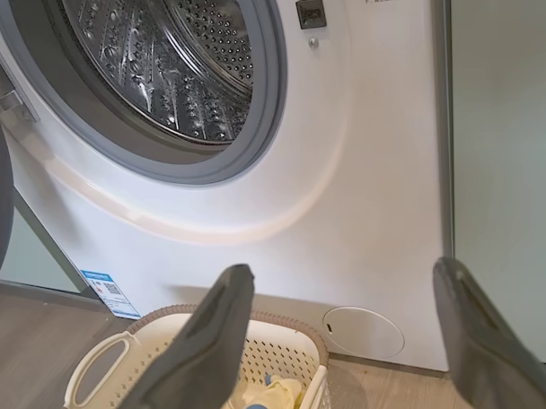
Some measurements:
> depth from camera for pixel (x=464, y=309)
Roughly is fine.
About 0.08m.
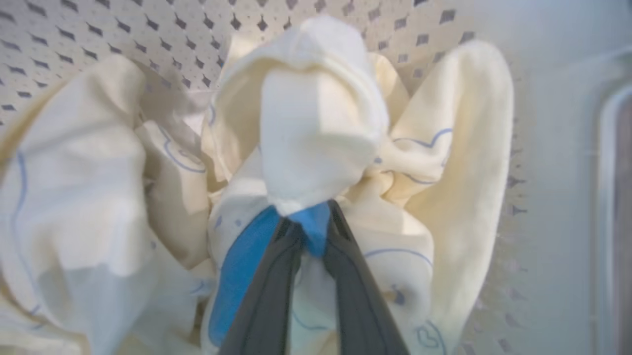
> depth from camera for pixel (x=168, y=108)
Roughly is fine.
About 0.16m.
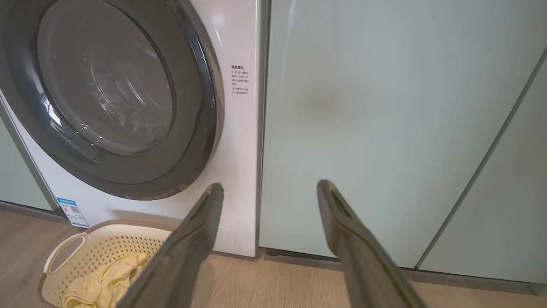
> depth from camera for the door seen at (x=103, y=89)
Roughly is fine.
About 0.42m.
